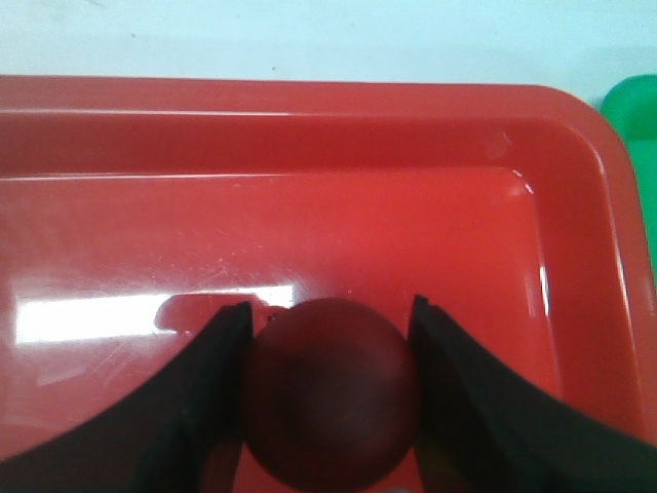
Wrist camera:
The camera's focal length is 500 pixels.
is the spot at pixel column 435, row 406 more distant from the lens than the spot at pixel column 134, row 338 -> no
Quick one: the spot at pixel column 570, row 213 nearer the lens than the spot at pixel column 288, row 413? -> no
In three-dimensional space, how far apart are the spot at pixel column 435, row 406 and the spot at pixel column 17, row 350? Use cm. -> about 14.1 centimetres
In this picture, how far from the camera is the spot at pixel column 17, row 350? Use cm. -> about 16.7 centimetres
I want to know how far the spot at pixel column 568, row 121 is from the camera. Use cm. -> about 18.9 centimetres
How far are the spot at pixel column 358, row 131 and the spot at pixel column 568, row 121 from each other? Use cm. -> about 7.9 centimetres
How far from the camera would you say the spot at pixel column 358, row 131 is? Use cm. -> about 18.1 centimetres
